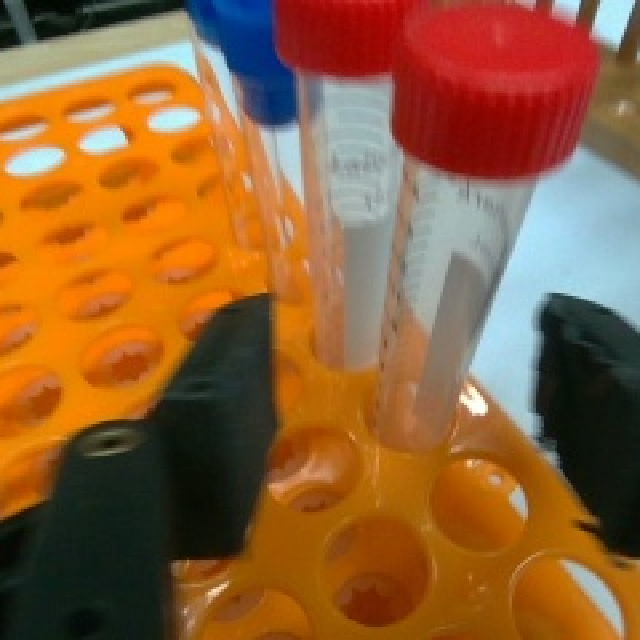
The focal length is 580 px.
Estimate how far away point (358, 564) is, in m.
0.103
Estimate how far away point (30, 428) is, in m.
0.125
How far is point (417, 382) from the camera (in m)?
0.099
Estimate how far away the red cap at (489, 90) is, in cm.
5.7
